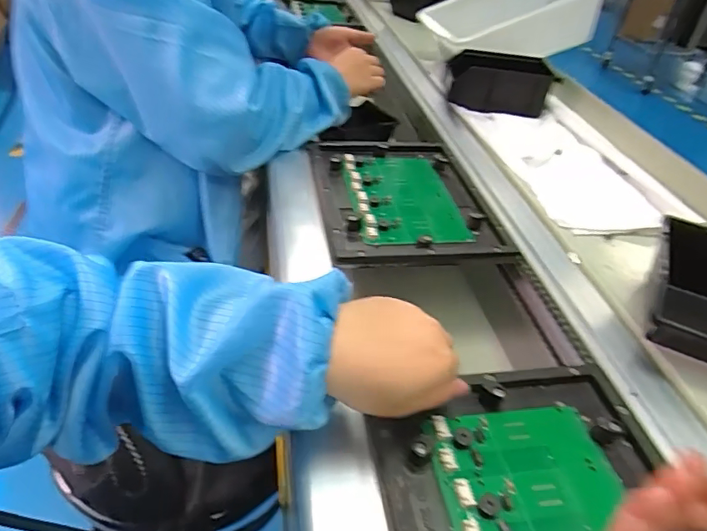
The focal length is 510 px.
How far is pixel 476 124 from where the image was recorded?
0.767 metres

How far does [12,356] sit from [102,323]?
48 millimetres

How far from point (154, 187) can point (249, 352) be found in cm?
47.4

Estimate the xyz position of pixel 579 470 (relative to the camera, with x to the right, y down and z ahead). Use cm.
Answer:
(15.1, 13.7, 33.8)

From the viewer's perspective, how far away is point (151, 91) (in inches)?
22.58

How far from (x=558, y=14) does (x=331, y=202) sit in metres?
0.545

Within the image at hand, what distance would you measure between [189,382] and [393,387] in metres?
0.113

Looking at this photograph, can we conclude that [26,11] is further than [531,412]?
Yes

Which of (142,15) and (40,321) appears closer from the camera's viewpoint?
(40,321)

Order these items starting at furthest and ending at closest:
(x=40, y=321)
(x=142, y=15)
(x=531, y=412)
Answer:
(x=142, y=15) > (x=531, y=412) > (x=40, y=321)

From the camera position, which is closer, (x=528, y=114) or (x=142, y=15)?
(x=142, y=15)

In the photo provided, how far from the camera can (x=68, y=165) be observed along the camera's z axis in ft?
2.132

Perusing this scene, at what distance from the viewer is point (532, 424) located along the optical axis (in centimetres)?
36.2

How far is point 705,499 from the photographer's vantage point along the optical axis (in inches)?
8.51

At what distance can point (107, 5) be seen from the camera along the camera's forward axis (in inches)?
20.74

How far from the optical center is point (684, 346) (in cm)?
42.0

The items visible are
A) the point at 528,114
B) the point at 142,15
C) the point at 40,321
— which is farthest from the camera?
the point at 528,114

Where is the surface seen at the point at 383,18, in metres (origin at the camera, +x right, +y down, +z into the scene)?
(0.077, -0.621, 1.278)

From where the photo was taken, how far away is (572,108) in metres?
0.783

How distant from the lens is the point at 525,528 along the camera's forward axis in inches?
11.92

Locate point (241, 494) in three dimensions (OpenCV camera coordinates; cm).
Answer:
(-12.0, 24.5, 54.2)

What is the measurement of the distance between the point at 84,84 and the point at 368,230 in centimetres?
38.9

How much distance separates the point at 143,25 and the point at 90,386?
1.286 feet
